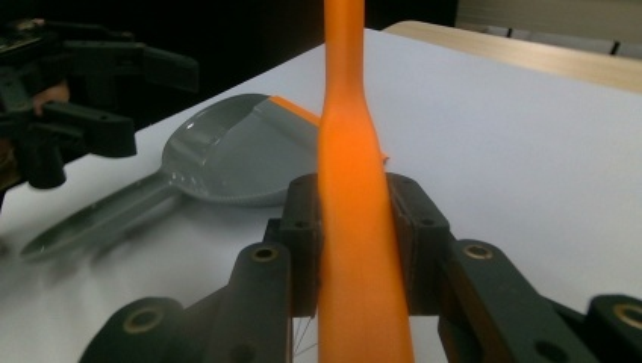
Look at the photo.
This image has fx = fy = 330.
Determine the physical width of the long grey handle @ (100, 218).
Around 2.6 centimetres.
